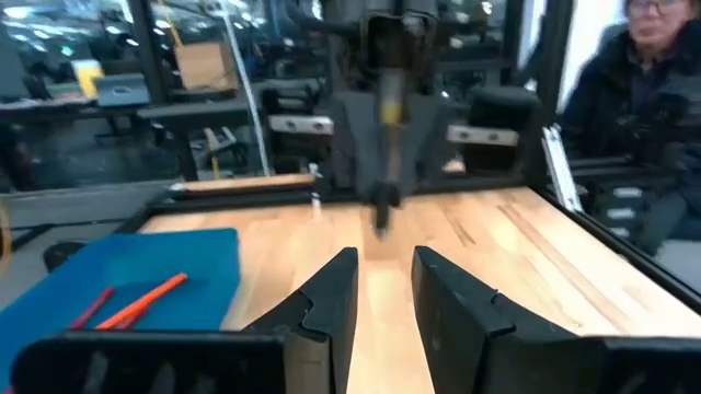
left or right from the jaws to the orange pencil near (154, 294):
Left.
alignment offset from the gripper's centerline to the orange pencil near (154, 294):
Left: 0.250 m / down: 0.196 m.
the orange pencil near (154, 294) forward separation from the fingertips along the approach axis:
0.262 m.
